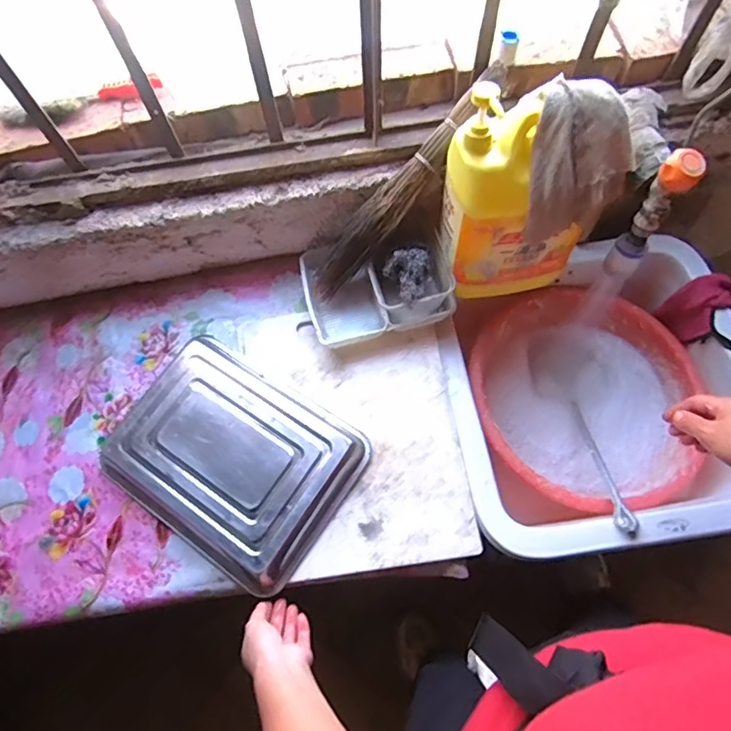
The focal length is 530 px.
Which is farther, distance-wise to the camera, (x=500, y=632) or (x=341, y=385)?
(x=341, y=385)

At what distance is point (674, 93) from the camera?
0.725m

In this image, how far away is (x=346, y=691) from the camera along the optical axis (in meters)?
1.141

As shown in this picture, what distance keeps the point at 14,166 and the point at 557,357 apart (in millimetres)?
878

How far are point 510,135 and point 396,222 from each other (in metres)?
0.194

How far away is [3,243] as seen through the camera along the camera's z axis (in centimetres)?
74.4

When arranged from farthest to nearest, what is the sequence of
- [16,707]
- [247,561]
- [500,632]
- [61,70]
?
[16,707] → [61,70] → [247,561] → [500,632]

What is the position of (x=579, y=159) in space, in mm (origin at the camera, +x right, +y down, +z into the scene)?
(243, -234, 616)

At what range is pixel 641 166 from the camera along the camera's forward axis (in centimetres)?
62.8

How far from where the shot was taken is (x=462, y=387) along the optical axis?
78.0 centimetres

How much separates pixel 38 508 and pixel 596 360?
35.47 inches

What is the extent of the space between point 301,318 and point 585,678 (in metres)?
0.616

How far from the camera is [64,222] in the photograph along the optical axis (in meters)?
0.766

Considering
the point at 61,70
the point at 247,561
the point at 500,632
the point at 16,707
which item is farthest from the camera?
the point at 16,707

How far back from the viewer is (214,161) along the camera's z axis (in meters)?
0.758

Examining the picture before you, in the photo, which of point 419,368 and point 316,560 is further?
point 419,368

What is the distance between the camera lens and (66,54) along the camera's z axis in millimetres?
729

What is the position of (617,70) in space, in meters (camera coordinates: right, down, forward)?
(0.352, -0.412, 0.758)

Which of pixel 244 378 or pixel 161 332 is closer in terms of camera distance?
pixel 244 378

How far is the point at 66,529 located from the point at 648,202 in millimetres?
868

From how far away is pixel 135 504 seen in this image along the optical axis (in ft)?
2.430

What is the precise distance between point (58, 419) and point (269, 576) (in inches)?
16.05

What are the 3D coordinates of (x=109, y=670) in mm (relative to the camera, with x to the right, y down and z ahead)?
(-625, 747, 1267)
